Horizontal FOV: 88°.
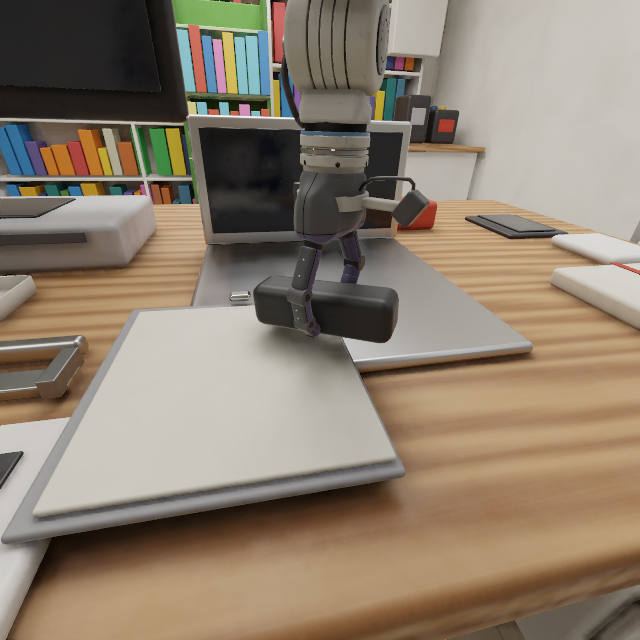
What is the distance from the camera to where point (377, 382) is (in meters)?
0.381

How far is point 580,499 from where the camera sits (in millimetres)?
266

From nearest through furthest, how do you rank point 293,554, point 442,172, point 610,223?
point 293,554 → point 610,223 → point 442,172

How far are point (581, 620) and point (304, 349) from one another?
0.728 m

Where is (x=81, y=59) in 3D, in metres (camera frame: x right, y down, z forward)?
(-0.421, -0.460, 0.587)

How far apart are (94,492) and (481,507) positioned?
281 millimetres

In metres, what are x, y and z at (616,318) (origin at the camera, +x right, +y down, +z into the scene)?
(0.466, -0.002, 0.522)

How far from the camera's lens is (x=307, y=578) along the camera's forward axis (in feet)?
0.705

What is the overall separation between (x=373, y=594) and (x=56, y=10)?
2.953ft

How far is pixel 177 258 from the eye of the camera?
0.711m

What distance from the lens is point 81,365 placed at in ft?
1.240

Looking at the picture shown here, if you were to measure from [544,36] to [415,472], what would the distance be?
132.41 inches

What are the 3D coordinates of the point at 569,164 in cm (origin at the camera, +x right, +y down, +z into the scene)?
(170.1, -106.0, 226.6)

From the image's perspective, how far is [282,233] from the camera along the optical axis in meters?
0.751

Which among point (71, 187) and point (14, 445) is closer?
point (14, 445)

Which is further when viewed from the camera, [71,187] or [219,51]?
[71,187]

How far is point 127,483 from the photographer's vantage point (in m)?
0.231

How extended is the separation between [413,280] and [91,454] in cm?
51.3

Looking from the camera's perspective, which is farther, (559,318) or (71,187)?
(71,187)

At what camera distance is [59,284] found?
58.5 cm

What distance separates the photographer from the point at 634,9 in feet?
6.001

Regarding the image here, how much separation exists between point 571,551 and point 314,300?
28.0 cm

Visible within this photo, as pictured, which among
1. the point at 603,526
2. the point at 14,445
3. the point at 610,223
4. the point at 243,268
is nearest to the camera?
the point at 603,526
